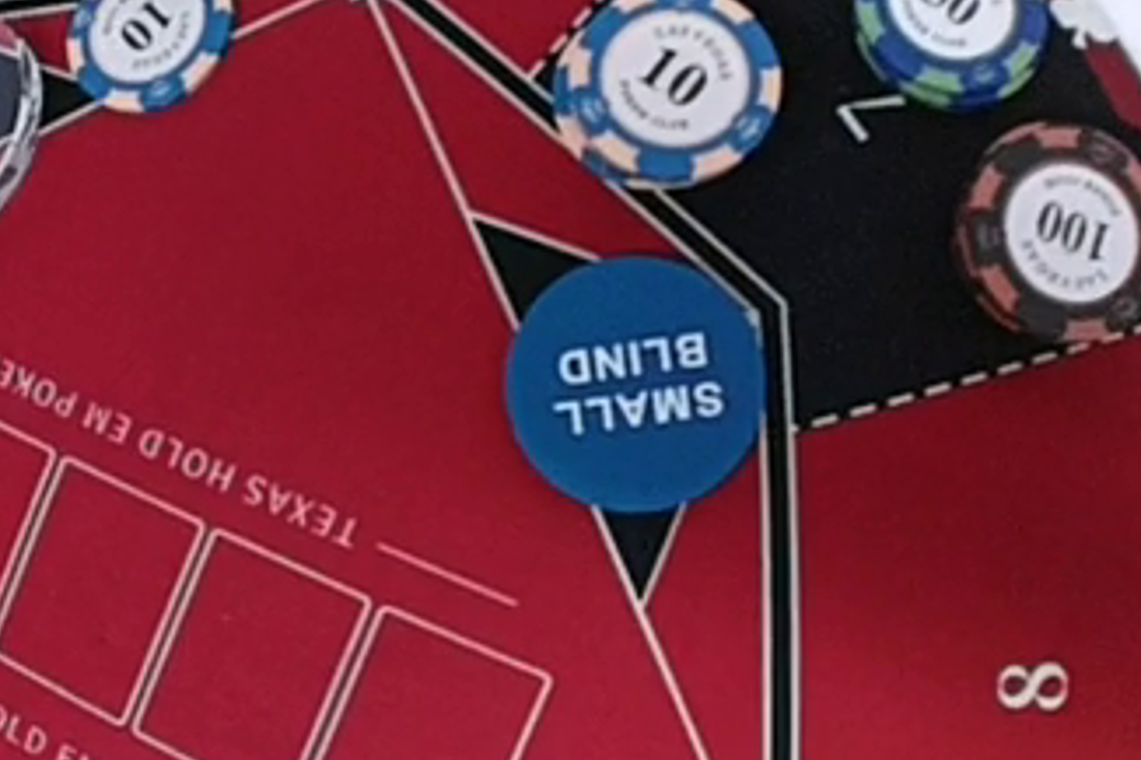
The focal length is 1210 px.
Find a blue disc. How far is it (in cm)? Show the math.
Location: (635, 380)
Edges: (637, 257), (637, 513)
Span in the image = 513 - 257 = 256 px
Physical span ≈ 4.8 cm
Depth = focal length × physical span / span in the image = 1210 × 4.8 / 256 = 22.7 cm
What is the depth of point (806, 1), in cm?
23.7
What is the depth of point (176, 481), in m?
0.239
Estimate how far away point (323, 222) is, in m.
0.245
